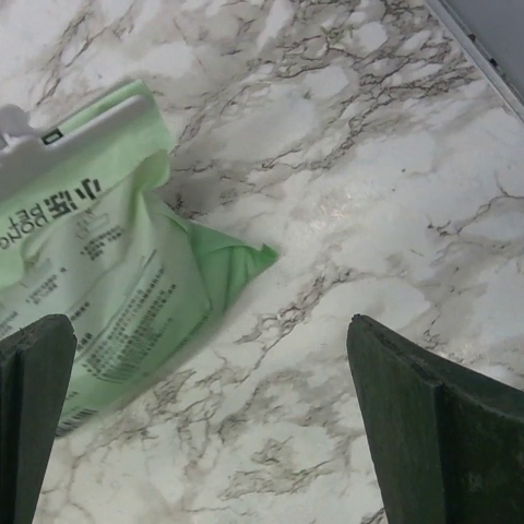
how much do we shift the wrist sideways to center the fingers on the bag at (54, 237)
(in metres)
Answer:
left: 0.093
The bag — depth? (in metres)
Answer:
0.273
